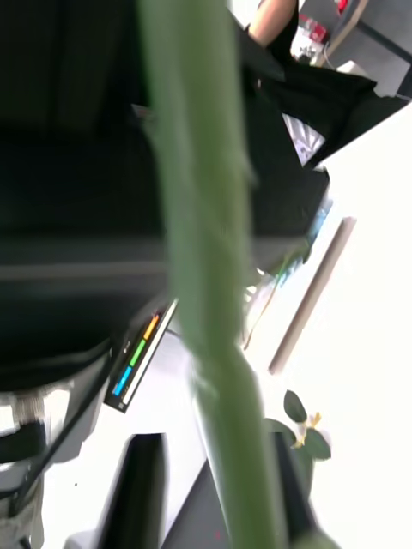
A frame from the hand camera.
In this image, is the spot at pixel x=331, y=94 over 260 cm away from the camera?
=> No.
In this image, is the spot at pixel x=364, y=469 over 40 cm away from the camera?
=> No.
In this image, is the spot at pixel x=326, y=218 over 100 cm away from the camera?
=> No.
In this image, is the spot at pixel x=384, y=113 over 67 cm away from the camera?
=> Yes.
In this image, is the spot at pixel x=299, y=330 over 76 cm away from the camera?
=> No.
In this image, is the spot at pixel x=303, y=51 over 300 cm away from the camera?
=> No.
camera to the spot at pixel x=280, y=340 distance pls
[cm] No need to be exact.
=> 55 cm.
